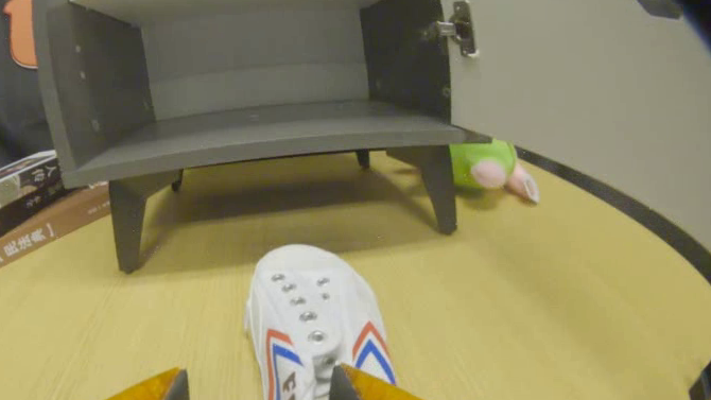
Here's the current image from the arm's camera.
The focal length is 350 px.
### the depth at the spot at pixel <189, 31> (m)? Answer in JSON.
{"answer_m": 0.403}

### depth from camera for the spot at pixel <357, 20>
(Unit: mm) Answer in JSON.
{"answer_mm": 475}

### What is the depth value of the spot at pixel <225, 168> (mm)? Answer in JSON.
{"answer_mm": 574}

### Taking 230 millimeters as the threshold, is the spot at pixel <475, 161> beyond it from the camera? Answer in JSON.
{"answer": true}

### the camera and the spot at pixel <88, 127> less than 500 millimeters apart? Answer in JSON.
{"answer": true}

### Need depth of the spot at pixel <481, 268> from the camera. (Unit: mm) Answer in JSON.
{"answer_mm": 302}

